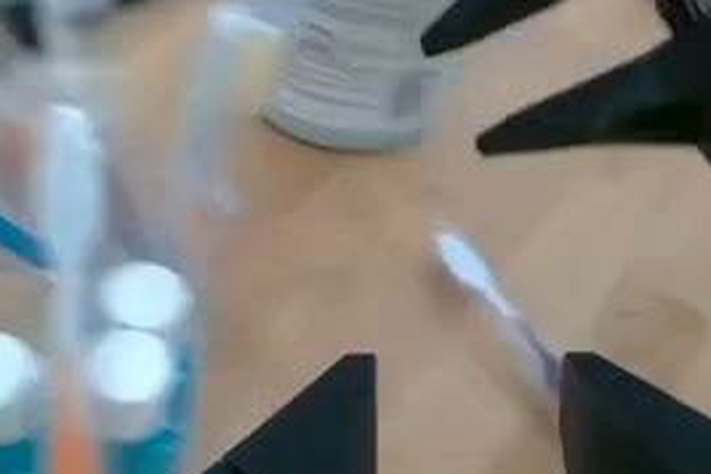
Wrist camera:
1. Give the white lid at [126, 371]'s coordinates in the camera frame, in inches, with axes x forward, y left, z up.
[8.6, 2.6, -1.4]
